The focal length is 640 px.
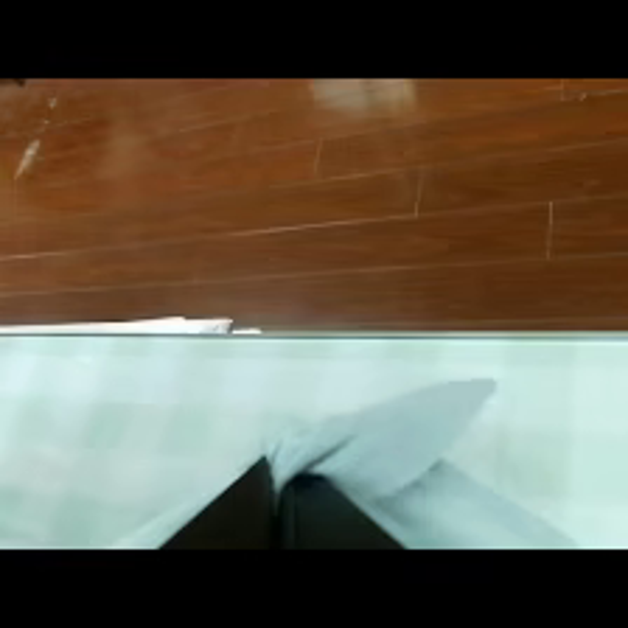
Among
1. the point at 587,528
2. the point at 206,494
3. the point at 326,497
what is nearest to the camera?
the point at 326,497

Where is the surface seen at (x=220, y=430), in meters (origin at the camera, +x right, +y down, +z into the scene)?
(-0.037, 0.057, 0.454)

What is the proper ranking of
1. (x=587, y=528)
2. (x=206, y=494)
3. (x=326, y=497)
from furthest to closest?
(x=206, y=494) → (x=587, y=528) → (x=326, y=497)

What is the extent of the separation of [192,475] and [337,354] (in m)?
0.133

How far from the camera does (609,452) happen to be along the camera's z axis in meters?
0.340

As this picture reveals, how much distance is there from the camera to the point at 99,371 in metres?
0.532

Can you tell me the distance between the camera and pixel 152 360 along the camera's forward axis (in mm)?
510

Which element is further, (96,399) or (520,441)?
(96,399)

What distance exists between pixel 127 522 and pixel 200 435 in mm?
81

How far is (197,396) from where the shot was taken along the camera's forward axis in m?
0.474

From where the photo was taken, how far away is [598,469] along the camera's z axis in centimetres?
33.9

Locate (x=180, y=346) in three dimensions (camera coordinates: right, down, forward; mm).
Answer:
(-72, -2, 502)

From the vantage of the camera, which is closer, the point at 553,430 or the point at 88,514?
the point at 553,430

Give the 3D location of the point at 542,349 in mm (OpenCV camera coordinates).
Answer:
(157, 0, 375)

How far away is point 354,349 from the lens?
43.0 centimetres

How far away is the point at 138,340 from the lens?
0.525m

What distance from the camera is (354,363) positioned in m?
0.425

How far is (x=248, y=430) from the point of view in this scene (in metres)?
0.445

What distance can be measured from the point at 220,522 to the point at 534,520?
0.258 meters

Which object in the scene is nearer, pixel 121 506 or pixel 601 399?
pixel 601 399

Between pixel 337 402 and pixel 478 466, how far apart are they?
0.321 feet

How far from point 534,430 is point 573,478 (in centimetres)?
3.2

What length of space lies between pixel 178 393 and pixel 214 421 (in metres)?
0.043
